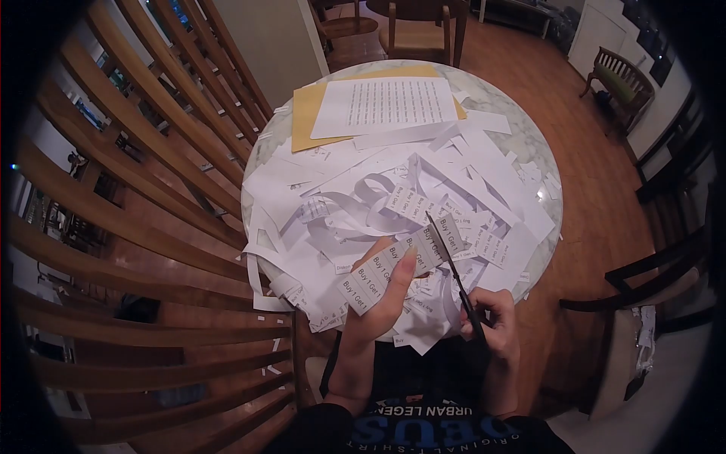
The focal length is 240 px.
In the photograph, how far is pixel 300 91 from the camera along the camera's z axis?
517mm

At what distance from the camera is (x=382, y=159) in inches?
15.98

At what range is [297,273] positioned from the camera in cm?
36.0

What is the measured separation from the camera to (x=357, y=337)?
0.222 m

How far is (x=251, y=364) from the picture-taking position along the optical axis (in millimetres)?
626

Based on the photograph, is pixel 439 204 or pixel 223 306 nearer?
pixel 439 204

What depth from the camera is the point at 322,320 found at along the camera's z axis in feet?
1.096

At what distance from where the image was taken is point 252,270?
1.263 feet

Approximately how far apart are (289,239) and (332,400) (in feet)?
0.908

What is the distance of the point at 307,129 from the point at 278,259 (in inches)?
11.26

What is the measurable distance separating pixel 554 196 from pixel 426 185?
26.6cm

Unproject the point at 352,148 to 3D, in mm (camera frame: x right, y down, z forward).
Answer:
(-26, -162, 425)

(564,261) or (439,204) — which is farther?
(564,261)

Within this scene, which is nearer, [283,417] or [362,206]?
[362,206]

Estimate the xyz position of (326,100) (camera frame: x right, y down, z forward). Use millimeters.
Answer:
(-96, -320, 489)

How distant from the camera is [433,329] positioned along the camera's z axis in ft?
1.019

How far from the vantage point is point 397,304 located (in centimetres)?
20.4

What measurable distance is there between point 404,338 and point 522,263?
224mm

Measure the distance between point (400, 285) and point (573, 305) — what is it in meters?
1.199

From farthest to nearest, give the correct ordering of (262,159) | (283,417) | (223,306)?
(283,417) → (223,306) → (262,159)

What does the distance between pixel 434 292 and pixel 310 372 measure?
16.33 inches

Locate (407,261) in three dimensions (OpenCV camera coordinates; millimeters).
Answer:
(36, 24, 202)

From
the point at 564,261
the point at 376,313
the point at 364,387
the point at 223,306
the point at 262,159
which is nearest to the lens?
the point at 376,313
